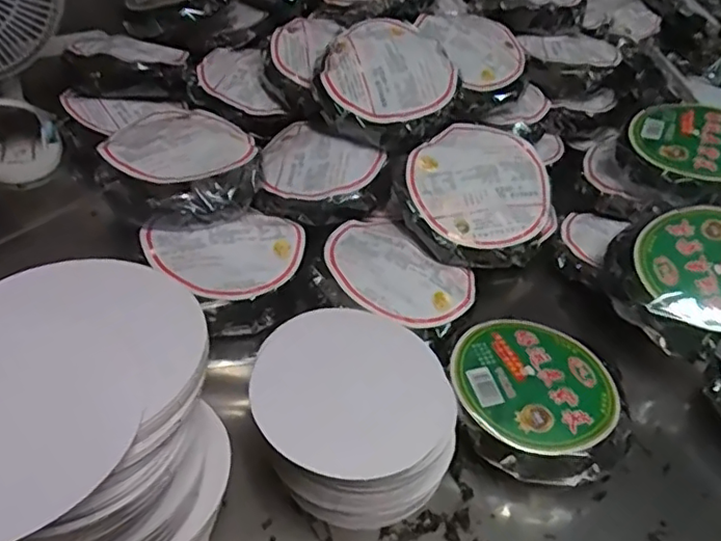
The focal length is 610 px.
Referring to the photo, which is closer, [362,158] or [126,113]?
[362,158]

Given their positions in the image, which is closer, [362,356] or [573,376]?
[362,356]

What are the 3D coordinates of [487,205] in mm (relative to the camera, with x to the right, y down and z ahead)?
(126, -65, 604)

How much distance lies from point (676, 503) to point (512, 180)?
12.70 inches

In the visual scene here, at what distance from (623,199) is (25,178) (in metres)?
0.705

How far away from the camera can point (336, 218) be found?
638mm

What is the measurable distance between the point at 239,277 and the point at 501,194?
0.270 metres

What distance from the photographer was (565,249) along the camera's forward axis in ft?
2.241

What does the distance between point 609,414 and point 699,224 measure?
0.794 feet

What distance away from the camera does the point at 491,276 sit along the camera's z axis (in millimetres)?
705

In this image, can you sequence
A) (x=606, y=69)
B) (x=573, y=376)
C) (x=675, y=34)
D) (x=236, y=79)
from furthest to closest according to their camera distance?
(x=675, y=34) > (x=606, y=69) > (x=236, y=79) > (x=573, y=376)

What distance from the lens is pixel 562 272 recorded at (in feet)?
2.223

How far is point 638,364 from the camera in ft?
2.016

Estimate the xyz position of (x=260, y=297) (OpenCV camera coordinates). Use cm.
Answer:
(-9.2, 2.5, 56.0)

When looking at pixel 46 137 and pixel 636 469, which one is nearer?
pixel 636 469

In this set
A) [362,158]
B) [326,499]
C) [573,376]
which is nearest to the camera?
[326,499]

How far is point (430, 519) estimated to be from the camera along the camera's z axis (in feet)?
1.510

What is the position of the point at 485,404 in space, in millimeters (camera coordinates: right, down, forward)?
(101, 108, 492)

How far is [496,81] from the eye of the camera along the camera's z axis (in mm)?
718

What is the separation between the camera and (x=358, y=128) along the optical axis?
2.099 ft

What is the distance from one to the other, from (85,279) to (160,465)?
133 mm

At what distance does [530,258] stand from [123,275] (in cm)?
46.2

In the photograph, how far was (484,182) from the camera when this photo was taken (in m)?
0.610
